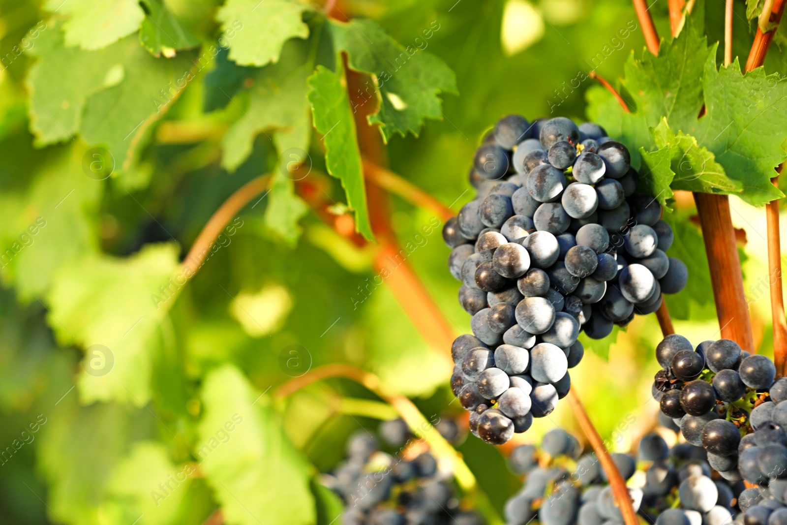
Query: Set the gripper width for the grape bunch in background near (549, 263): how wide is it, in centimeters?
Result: 10.4 cm
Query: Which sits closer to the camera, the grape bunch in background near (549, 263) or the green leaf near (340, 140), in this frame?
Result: the grape bunch in background
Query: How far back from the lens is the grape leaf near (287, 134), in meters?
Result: 0.511 m
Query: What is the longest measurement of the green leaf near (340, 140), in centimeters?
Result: 9.1 cm
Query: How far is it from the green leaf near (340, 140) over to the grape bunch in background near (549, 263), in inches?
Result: 5.4 in
